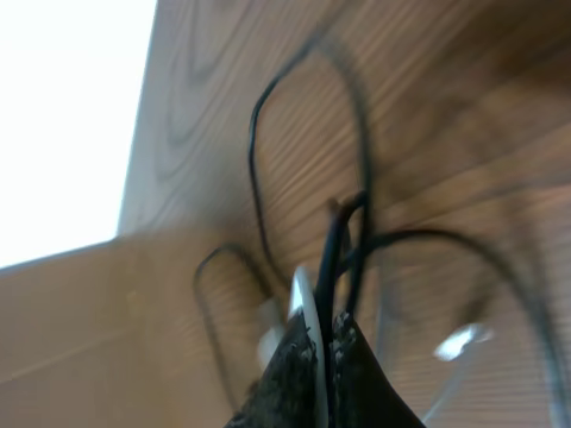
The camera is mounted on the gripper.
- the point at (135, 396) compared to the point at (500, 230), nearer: the point at (500, 230)
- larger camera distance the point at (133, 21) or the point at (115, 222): the point at (115, 222)
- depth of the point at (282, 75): 25.7 cm
